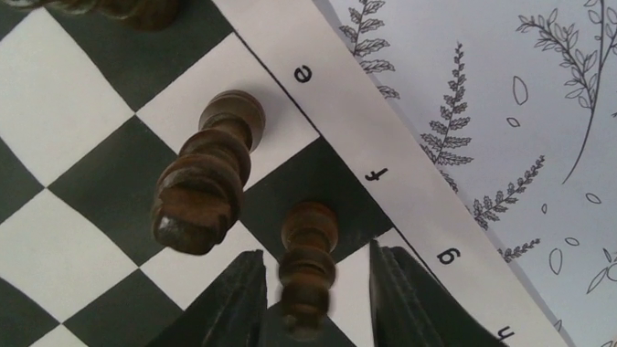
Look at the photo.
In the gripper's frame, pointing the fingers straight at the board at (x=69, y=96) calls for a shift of 72 millimetres to the left and 34 millimetres up.
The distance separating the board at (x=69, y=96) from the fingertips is 85 millimetres.
